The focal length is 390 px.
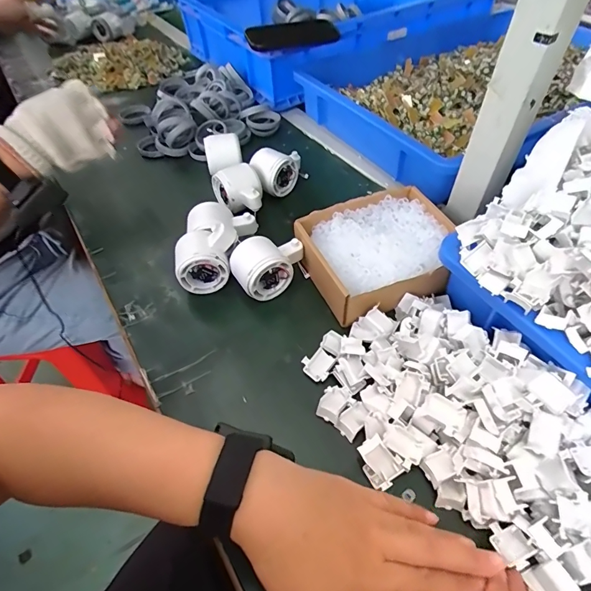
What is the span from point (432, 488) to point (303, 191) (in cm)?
42.5

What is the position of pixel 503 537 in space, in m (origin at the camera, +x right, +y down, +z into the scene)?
(0.152, 0.177, 0.283)

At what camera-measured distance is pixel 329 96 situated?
2.062 ft

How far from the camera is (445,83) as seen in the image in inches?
27.14

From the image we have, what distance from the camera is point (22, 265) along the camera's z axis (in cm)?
61.9

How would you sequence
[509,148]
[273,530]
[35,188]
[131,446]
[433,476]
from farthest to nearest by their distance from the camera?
[35,188], [509,148], [433,476], [131,446], [273,530]

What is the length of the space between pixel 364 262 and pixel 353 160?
27.9 cm

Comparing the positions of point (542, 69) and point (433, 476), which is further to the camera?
point (542, 69)

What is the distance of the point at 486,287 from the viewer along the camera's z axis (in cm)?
33.9

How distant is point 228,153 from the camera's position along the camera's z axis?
0.591m

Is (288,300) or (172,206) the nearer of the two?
(288,300)

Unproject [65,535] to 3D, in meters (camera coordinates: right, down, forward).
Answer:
(-0.558, 0.580, 0.936)

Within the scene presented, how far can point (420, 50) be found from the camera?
0.859 metres

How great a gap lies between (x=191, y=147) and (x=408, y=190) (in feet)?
1.235

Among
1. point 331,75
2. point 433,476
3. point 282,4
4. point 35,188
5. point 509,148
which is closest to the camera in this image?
point 433,476

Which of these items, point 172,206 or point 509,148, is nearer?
point 509,148

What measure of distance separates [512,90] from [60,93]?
0.519 metres

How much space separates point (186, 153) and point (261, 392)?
46.0 centimetres

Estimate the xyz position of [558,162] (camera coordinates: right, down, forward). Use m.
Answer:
(0.241, -0.122, 0.354)

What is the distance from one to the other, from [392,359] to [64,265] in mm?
612

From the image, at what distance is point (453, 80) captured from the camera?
689 mm

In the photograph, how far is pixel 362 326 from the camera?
0.412m

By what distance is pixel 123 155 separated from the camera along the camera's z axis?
0.629 m
